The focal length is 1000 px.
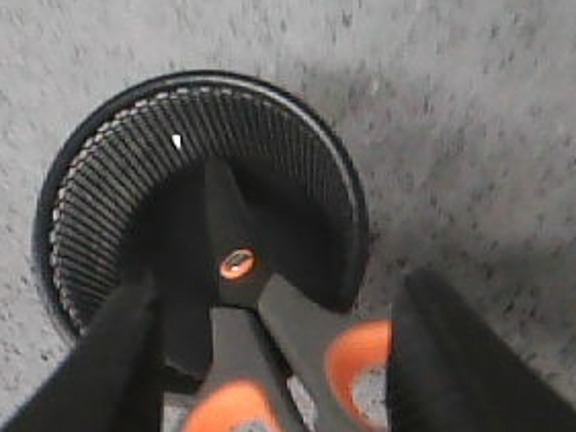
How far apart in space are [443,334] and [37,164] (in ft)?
0.954

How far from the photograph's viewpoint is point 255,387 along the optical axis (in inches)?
9.17

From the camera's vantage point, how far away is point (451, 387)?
0.096m

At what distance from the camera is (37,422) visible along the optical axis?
0.086m

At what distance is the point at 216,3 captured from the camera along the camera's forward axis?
1.241 ft

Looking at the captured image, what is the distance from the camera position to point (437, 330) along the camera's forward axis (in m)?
0.101

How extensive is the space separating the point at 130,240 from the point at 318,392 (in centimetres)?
14.6

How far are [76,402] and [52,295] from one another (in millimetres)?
181

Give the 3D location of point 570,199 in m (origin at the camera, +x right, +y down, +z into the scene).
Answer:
(0.100, -0.006, 0.360)

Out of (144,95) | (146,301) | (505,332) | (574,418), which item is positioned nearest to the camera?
(574,418)

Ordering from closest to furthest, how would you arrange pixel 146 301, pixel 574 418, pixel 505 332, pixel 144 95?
pixel 574 418 < pixel 146 301 < pixel 144 95 < pixel 505 332

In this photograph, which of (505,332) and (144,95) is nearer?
(144,95)

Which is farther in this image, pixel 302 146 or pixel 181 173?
pixel 181 173

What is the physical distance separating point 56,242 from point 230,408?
0.228 ft

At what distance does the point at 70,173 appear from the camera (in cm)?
27.3

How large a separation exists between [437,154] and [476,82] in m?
0.031

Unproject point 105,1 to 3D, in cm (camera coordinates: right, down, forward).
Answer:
(-7.0, -8.3, 37.9)

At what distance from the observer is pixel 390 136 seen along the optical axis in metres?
0.367

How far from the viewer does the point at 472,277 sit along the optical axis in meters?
0.357

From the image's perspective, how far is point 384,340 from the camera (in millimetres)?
232

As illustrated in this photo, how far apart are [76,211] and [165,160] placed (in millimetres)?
56

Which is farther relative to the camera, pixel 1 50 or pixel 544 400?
pixel 1 50

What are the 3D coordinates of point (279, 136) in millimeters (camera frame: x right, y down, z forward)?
(-2, -24, 299)
